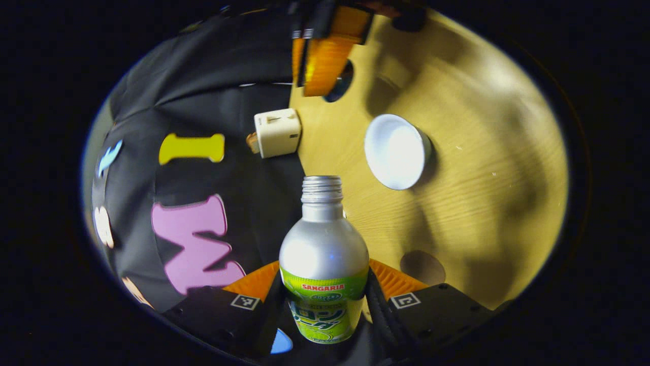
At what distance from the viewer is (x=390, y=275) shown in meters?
0.095

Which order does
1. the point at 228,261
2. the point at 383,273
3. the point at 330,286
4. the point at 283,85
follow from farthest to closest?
the point at 283,85 > the point at 228,261 > the point at 383,273 > the point at 330,286

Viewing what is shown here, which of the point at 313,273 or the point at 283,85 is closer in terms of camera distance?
the point at 313,273

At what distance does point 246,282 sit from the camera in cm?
8.2

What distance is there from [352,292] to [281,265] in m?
0.050

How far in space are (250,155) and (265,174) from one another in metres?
0.102

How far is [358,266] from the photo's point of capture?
0.085m

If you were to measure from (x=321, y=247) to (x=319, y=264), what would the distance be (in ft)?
0.036

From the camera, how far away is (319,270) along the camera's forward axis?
0.079 meters

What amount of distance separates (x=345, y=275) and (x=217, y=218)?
0.548m

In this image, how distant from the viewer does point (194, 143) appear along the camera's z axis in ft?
1.448

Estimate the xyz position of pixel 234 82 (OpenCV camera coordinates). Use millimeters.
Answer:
(-358, -451, 421)

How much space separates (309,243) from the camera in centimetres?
8.6

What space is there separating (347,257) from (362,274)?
0.021 m

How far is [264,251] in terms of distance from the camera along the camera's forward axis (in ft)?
1.583

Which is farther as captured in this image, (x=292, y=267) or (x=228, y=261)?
(x=228, y=261)

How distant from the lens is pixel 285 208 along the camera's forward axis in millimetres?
577

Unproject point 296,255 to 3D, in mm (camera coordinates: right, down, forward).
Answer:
(-18, 45, 86)

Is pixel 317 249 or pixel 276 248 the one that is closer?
pixel 317 249

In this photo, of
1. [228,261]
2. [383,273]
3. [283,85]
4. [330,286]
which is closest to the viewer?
[330,286]

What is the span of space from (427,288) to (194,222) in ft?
2.038

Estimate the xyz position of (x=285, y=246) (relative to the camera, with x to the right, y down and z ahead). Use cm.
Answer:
(-2.7, 4.3, 9.4)

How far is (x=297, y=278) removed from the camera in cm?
8.1
